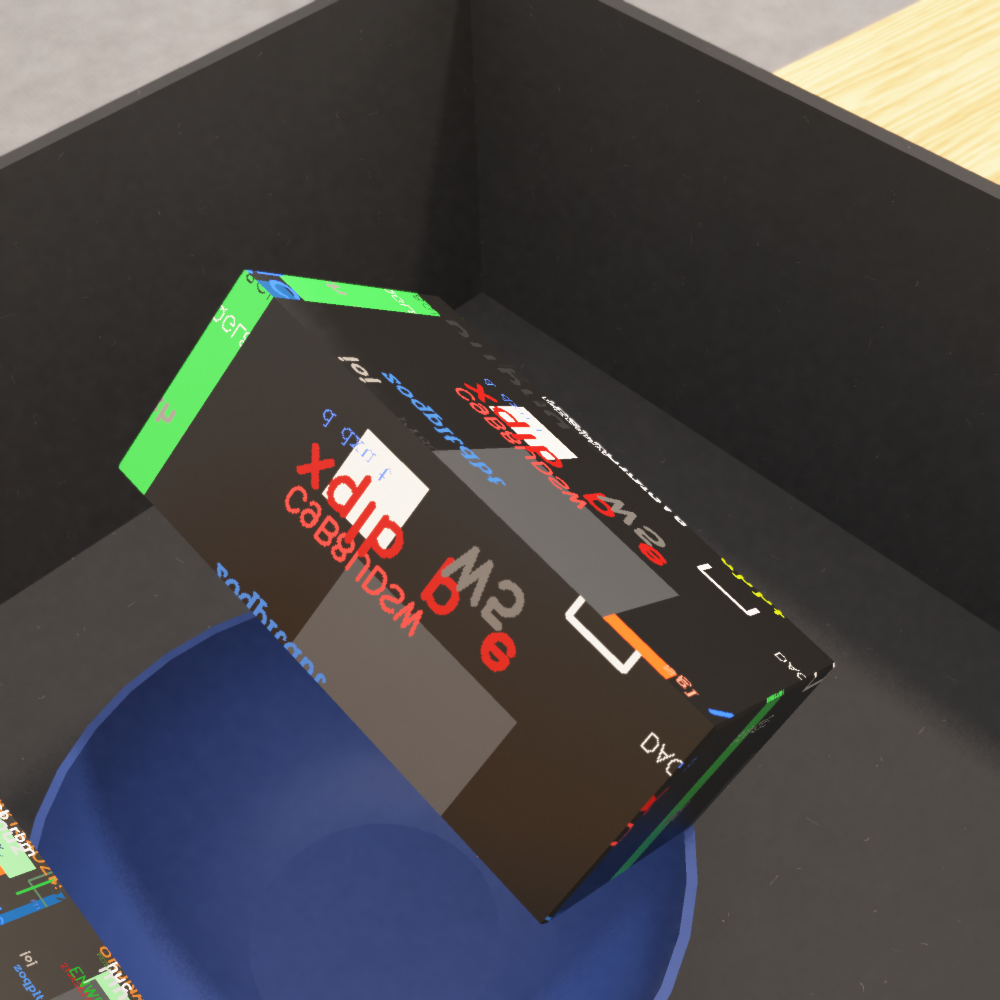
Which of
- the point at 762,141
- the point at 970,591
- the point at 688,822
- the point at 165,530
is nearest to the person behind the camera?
the point at 688,822

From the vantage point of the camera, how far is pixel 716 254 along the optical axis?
1.807 feet

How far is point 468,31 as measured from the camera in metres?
0.583

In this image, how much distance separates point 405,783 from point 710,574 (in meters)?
0.148

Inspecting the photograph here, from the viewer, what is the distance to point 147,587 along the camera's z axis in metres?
0.572

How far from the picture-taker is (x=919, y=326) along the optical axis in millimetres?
497

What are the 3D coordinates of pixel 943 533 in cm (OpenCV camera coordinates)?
(15.6, 1.2, 54.3)

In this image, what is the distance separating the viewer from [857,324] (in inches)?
20.37

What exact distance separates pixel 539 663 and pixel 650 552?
0.198 ft

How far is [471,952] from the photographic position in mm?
468

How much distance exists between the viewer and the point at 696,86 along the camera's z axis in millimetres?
512

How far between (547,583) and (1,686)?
27.5 cm

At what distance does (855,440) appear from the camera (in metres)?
0.550

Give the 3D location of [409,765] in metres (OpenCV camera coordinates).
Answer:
(-0.021, 0.063, 0.366)

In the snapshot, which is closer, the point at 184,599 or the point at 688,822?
the point at 688,822

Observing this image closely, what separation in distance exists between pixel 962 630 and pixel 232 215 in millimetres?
299

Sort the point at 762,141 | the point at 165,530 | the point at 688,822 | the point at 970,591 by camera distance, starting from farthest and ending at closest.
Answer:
the point at 165,530 > the point at 970,591 > the point at 762,141 > the point at 688,822

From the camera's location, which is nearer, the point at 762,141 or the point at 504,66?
the point at 762,141

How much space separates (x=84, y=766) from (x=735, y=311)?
0.904ft

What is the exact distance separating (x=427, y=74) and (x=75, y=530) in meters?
0.216

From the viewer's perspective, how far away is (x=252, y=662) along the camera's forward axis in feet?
1.634

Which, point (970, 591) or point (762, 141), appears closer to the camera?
point (762, 141)

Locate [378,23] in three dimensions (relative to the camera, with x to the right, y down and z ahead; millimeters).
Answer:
(-43, -169, 547)
